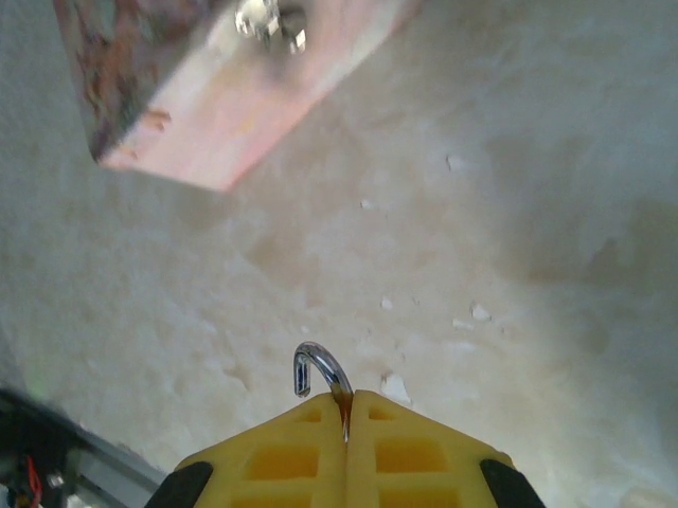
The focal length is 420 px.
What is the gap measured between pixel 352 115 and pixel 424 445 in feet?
0.664

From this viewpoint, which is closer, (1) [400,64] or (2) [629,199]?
(2) [629,199]

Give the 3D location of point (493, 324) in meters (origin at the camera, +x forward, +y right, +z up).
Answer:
(0.186, 0.069, -0.030)

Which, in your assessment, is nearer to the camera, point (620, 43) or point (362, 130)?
point (620, 43)

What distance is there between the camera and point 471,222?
19.6 centimetres

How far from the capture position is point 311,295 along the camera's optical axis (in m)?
0.243

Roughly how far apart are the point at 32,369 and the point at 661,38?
1.838 feet

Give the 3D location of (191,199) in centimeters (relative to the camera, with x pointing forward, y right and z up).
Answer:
(31.1, -11.1, 4.4)

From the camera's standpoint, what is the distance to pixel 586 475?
0.162m

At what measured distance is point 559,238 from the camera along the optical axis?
175mm

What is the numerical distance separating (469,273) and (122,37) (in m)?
0.218

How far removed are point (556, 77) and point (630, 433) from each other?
0.148 metres

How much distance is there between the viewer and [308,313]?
0.243 meters

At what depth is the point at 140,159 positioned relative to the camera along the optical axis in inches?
8.92

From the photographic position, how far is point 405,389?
0.677ft

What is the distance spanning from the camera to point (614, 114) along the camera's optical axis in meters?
0.168

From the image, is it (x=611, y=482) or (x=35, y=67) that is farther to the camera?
(x=35, y=67)

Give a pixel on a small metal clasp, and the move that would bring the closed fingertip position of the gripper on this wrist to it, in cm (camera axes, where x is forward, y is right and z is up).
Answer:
(270, 22), offset (9.3, -3.2, 14.2)
